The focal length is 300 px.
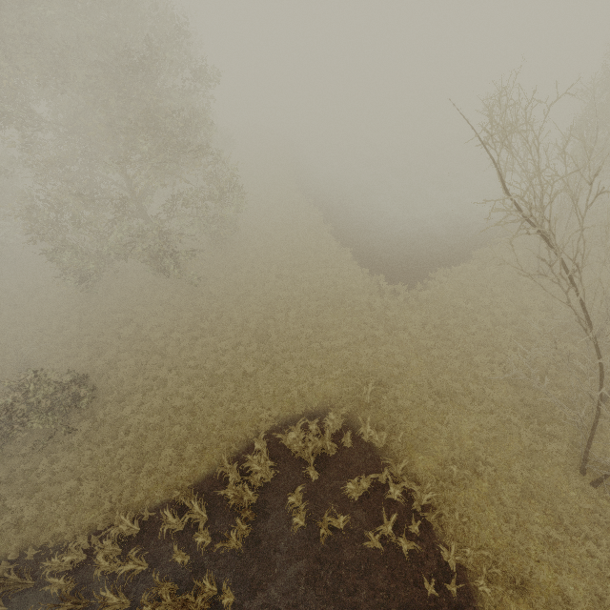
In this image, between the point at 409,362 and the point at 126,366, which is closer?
the point at 409,362

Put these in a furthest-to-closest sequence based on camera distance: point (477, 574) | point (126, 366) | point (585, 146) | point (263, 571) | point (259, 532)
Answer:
point (126, 366) → point (259, 532) → point (263, 571) → point (477, 574) → point (585, 146)

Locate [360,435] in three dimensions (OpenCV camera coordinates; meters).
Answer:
(2.39, 5.57, 13.05)

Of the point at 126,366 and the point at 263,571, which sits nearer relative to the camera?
the point at 263,571

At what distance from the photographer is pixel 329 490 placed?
462 inches

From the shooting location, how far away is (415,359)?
48.7 ft

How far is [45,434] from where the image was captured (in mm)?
15211

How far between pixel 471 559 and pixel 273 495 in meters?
6.82

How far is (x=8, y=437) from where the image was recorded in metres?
15.1

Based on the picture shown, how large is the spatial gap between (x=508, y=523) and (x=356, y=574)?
17.2 ft

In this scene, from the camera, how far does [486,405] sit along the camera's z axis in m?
12.7

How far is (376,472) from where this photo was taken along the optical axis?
39.1 ft

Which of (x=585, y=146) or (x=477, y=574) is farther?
(x=477, y=574)

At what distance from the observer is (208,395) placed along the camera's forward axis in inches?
603

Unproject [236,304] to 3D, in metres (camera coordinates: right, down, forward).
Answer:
(-4.55, -0.03, 20.36)

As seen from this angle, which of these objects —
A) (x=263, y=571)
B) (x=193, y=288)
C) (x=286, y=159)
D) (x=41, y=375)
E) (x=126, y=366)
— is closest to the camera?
(x=263, y=571)

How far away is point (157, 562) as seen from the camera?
35.9 ft

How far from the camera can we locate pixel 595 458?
35.8 ft

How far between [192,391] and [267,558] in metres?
8.04
